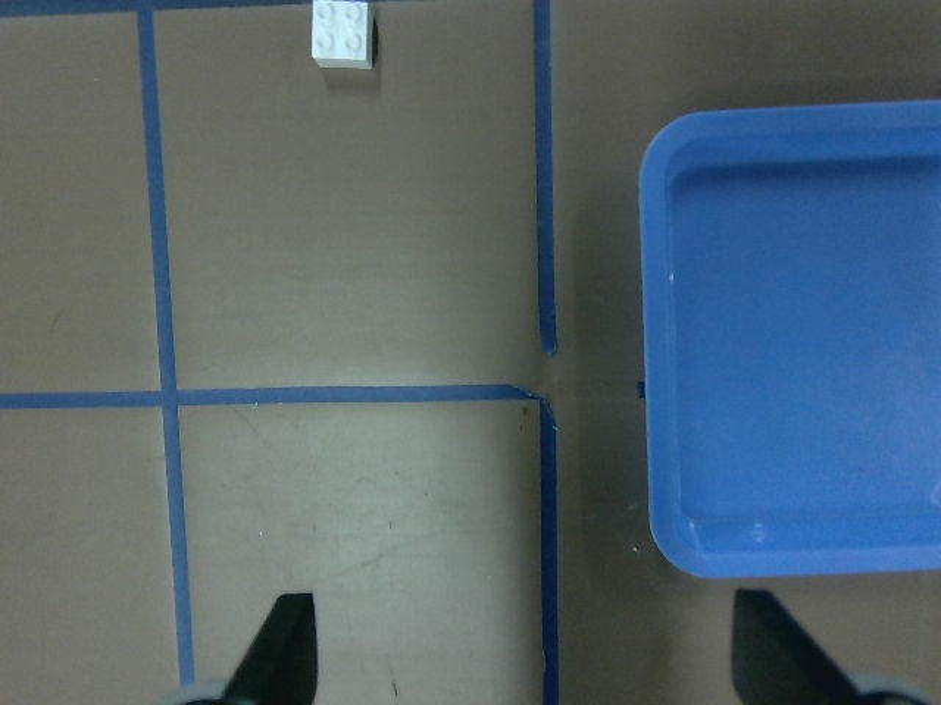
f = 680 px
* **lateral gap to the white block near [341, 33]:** 3.6 inches left
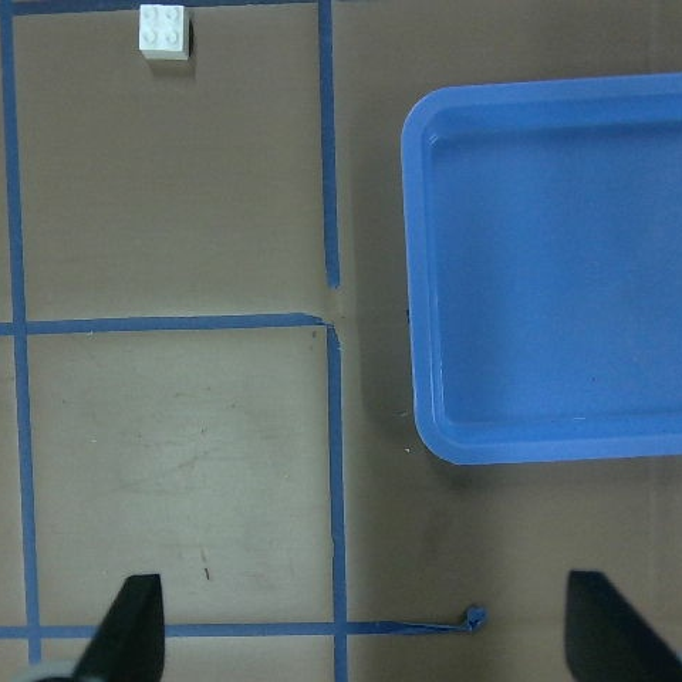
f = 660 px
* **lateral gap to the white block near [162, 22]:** 5.0 inches left
